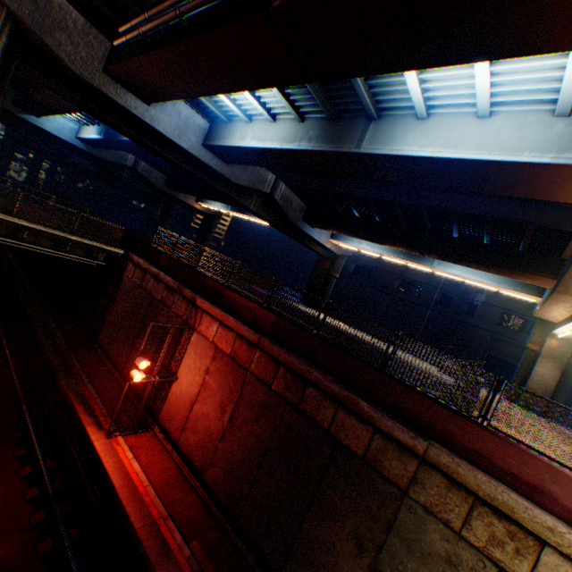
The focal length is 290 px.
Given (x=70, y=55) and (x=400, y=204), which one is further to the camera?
(x=400, y=204)

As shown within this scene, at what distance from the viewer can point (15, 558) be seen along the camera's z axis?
7785 mm

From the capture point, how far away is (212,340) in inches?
480

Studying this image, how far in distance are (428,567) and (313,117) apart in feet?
49.2

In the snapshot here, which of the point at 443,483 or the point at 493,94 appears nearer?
the point at 443,483

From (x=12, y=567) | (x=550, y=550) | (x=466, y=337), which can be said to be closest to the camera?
(x=550, y=550)

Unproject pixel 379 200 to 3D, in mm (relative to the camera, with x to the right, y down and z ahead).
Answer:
(5975, -5460, 18297)

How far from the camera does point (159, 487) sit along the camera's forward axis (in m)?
10.2

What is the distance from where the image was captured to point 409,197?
1703 cm

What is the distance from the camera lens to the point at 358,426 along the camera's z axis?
808 centimetres

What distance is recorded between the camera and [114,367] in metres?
16.1

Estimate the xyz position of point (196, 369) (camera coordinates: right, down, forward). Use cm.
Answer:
(-392, 365, 1248)

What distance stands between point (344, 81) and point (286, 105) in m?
2.89

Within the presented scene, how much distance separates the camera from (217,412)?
11250mm

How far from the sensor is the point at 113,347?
16906mm

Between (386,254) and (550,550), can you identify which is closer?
(550,550)

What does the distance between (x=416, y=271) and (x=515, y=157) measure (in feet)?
114

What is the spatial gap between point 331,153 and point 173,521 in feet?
46.5

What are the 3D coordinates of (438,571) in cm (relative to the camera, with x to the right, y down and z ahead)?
(346, 648, 649)

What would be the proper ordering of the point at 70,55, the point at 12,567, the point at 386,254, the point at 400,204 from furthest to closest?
1. the point at 386,254
2. the point at 400,204
3. the point at 70,55
4. the point at 12,567

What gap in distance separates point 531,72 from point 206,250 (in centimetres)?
1275

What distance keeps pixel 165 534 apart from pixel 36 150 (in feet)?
277

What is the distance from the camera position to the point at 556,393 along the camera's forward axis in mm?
21484
